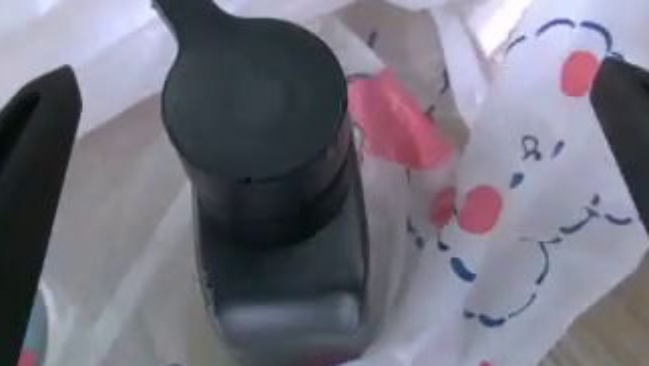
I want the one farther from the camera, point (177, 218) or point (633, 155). point (177, 218)
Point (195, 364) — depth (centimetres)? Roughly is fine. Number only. 23
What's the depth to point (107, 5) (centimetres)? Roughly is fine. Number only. 23
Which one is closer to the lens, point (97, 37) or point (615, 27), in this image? point (615, 27)
